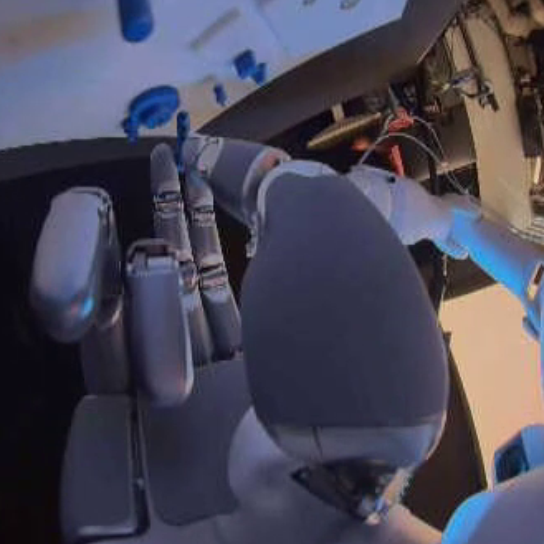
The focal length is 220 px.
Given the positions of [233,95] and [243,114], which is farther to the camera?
[243,114]

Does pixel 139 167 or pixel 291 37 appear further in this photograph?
pixel 139 167

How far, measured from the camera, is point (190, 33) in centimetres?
12.8

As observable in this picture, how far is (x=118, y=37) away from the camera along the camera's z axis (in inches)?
3.64

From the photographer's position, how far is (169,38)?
122mm

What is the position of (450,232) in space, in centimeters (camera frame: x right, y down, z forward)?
(41.0, -5.6, 41.6)

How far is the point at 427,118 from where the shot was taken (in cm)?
48.9

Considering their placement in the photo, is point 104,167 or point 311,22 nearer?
point 311,22

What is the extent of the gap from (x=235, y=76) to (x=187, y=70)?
71mm

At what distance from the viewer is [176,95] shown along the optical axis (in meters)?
0.194

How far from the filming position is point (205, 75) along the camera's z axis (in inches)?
7.73

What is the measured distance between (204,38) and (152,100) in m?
0.079

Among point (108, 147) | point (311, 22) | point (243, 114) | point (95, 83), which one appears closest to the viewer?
point (95, 83)

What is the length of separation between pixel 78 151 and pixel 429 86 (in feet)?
2.632

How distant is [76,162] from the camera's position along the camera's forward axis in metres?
0.234

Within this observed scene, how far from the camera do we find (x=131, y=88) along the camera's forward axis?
0.155m

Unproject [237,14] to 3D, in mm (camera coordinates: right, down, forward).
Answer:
(-24, -165, 126)

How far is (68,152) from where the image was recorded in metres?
0.198

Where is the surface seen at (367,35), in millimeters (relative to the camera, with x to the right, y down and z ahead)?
(148, -263, 227)

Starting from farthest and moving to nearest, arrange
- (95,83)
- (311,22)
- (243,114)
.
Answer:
(243,114) → (311,22) → (95,83)

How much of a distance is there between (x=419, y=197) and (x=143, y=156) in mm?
551

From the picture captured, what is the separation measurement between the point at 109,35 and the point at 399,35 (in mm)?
401
